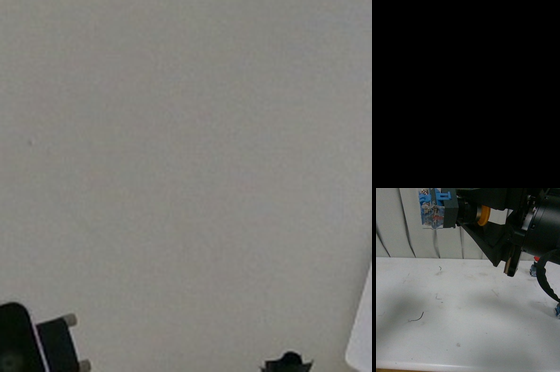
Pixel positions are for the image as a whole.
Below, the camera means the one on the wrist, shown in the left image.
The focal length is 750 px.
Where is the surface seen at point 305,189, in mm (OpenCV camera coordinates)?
(116, 5, 781)

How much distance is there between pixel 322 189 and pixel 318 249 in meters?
0.061

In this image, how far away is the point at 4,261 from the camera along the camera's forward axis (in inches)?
28.63

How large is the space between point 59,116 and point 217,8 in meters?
0.187

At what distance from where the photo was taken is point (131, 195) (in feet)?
2.456

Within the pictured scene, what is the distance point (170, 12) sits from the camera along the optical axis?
75.2cm

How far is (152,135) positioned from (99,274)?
0.148m

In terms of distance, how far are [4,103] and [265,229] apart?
0.943ft

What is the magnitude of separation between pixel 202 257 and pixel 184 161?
98 mm

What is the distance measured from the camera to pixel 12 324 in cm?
24.6

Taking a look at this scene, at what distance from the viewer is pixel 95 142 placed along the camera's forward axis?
74.1 centimetres

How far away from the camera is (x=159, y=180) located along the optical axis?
754 mm

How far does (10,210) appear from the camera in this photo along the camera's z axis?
28.61 inches

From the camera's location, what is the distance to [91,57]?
0.738 metres

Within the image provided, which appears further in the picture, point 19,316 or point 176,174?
point 176,174

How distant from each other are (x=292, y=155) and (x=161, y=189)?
0.440 ft

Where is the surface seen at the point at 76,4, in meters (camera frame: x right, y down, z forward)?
(-0.107, -0.175, 0.734)

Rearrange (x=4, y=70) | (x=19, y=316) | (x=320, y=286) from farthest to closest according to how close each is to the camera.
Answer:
(x=320, y=286)
(x=4, y=70)
(x=19, y=316)

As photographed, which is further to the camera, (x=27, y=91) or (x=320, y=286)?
(x=320, y=286)

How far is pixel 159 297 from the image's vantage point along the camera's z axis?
2.481ft

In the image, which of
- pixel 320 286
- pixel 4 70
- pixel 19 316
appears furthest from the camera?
pixel 320 286

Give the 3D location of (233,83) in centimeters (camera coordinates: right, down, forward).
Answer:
(4.4, -9.9, 76.6)

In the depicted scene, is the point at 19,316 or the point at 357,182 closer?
the point at 19,316
